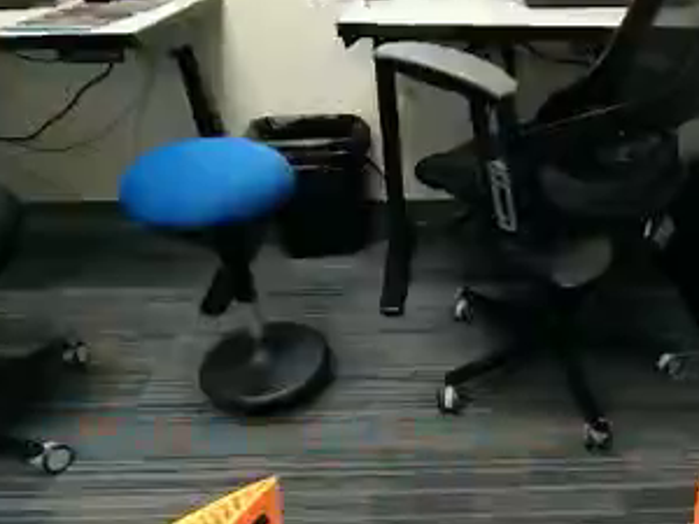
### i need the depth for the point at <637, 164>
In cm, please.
101.4 cm

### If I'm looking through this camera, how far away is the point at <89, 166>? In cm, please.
232.4 cm

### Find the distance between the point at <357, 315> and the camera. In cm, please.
174.3 cm

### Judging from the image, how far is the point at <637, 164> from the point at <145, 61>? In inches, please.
64.5 in

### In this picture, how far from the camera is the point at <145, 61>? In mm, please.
2100 mm

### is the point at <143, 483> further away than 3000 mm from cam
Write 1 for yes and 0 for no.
0

